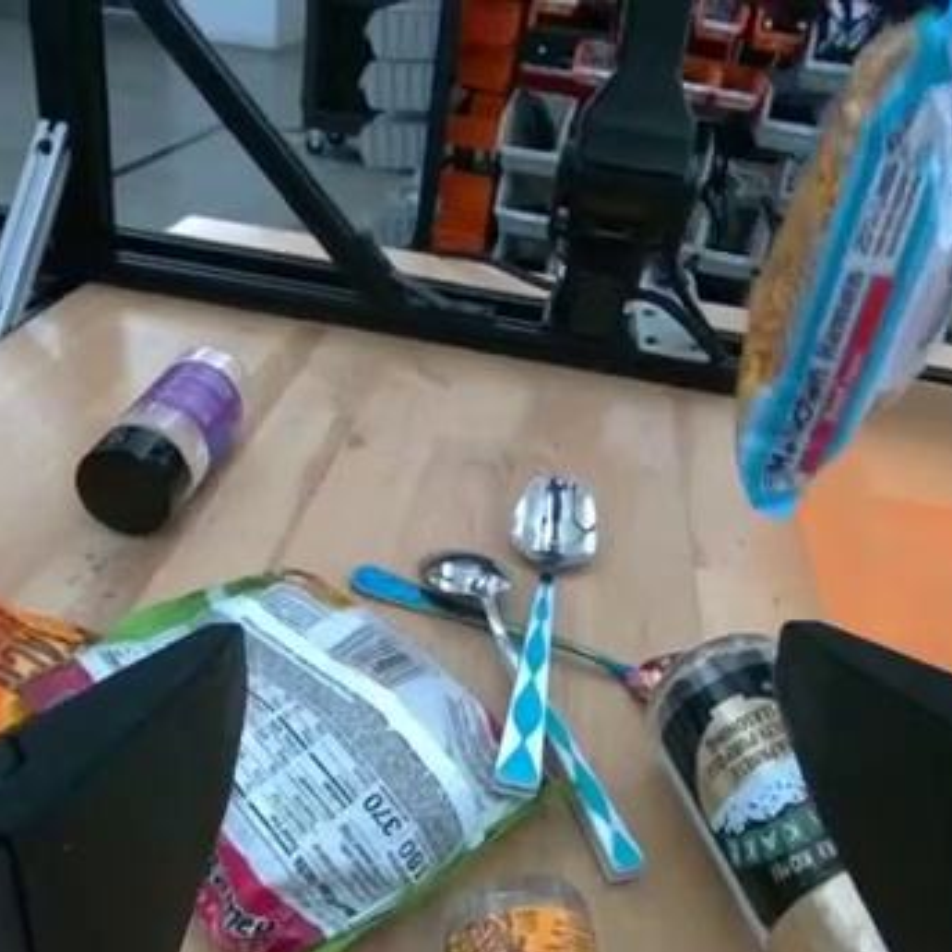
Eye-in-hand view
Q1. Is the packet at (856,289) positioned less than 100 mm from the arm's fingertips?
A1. No

